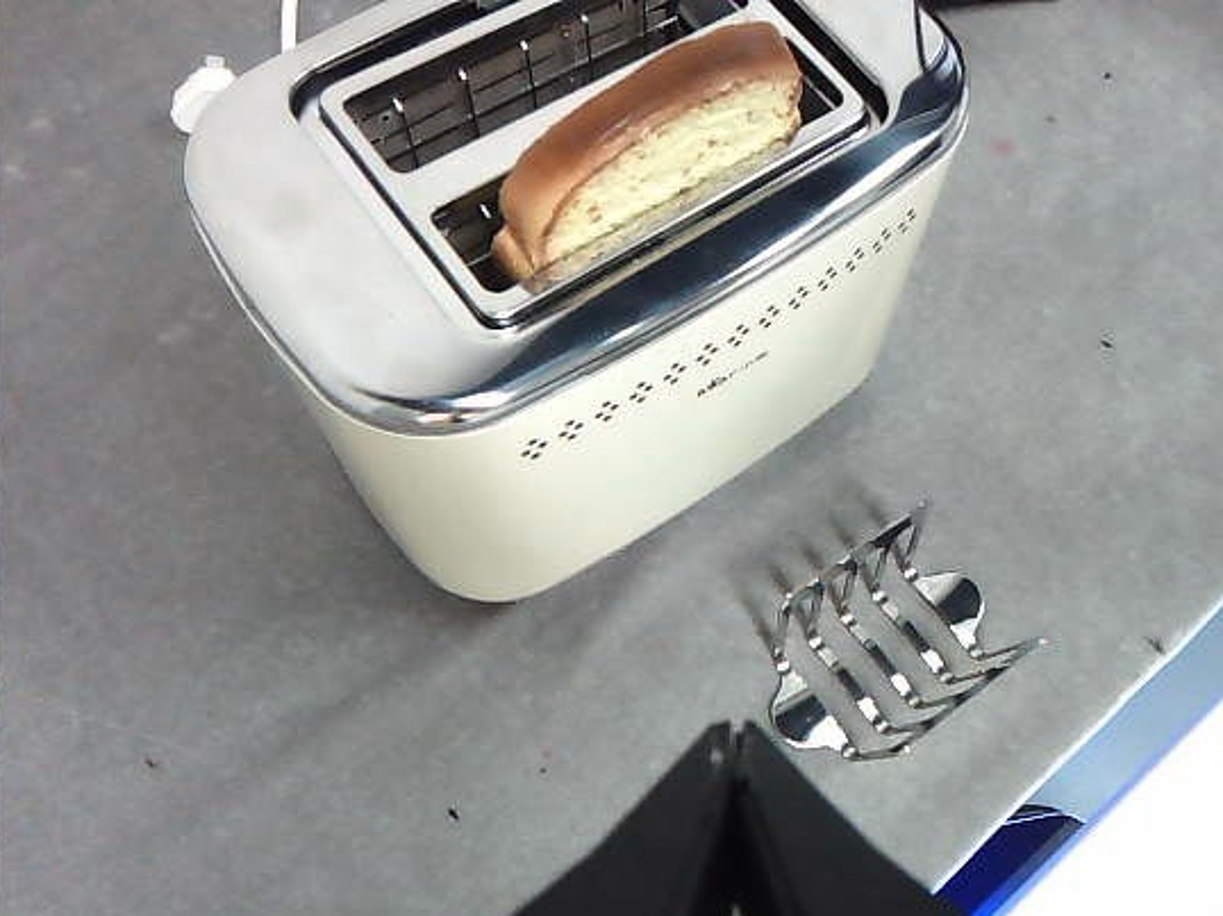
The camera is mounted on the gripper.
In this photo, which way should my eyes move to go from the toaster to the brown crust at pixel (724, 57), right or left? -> Right.
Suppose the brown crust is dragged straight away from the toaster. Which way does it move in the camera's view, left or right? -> Right.
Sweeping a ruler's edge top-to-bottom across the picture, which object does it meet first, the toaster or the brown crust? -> The brown crust.
